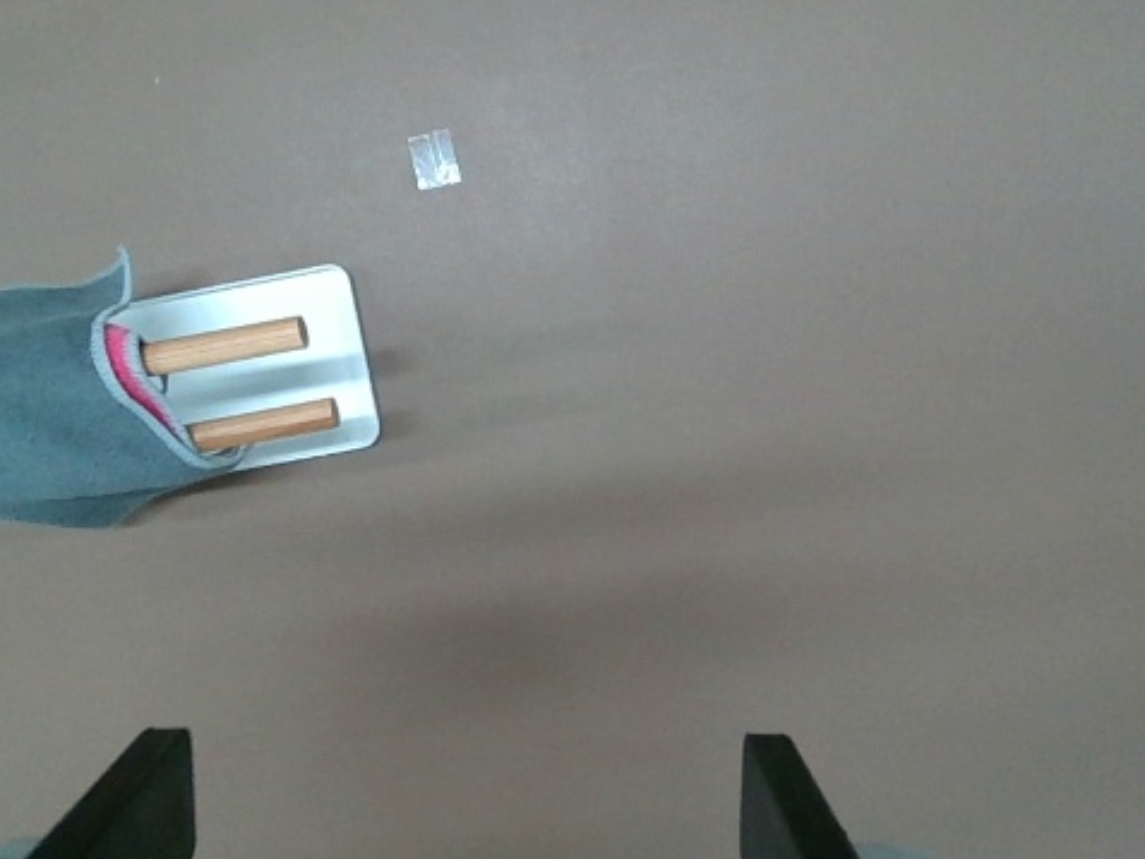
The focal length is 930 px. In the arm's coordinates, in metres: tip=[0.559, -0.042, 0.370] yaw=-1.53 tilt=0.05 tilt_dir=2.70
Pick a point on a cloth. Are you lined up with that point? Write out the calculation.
Cloth: pixel (8, 411)
Going straight down, the gripper lands at: (528, 421)
Error right in the image ≈ -0.219 m
Error up in the image ≈ 0.031 m
Image right, in the arm's axes = (cos(yaw), sin(yaw)) = (cos(-1.53), sin(-1.53)) = (0.041, -0.999)
Image up, in the arm's axes = (-sin(yaw), cos(yaw)) = (0.999, 0.041)
Move = error right × image right + error up × image up = -0.219 × (0.041, -0.999) + 0.031 × (0.999, 0.041) = (0.022, 0.220) m
New position = tip + move = (0.559, -0.042) + (0.022, 0.220) = (0.581, 0.178) m
Distance to move = √(0.022² + 0.220²) = 0.221 m
Lined up (within 0.02 m)? 0.221 ≥ 0.02, so no
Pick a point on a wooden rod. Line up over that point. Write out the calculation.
Wooden rod: pixel (301, 418)
Going straight down, the gripper lands at: (528, 421)
Error right in the image ≈ -0.104 m
Error up in the image ≈ 0.019 m
Image right, in the arm's axes = (cos(yaw), sin(yaw)) = (cos(-1.53), sin(-1.53)) = (0.041, -0.999)
Image up, in the arm's axes = (-sin(yaw), cos(yaw)) = (0.999, 0.041)
Move = error right × image right + error up × image up = -0.104 × (0.041, -0.999) + 0.019 × (0.999, 0.041) = (0.015, 0.105) m
New position = tip + move = (0.559, -0.042) + (0.015, 0.105) = (0.574, 0.063) m
Distance to move = √(0.015² + 0.105²) = 0.106 m
Lined up to begin with (within 0.02 m)? 0.106 ≥ 0.02, so no
